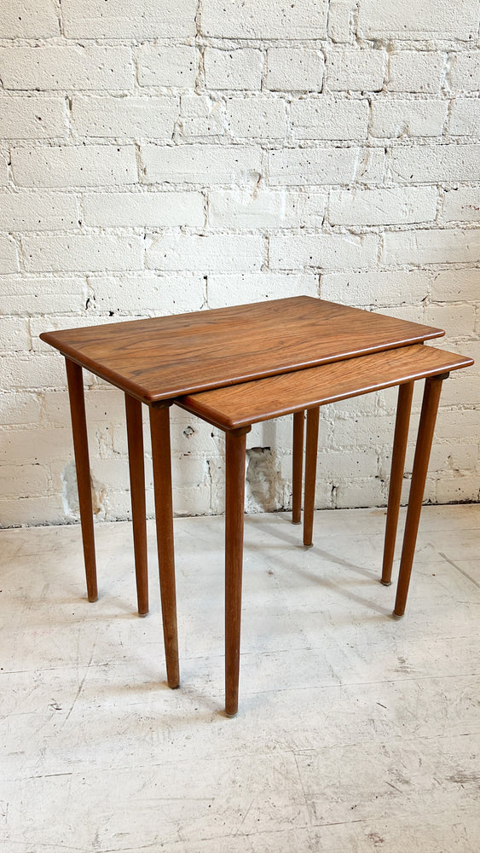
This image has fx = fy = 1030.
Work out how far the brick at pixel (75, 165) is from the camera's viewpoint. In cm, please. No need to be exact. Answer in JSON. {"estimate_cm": 168}
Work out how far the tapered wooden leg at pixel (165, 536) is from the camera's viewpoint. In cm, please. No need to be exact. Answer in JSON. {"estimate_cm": 138}
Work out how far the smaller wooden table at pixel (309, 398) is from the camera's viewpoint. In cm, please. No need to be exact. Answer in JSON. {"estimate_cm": 127}
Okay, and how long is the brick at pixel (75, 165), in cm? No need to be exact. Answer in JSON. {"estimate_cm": 20}
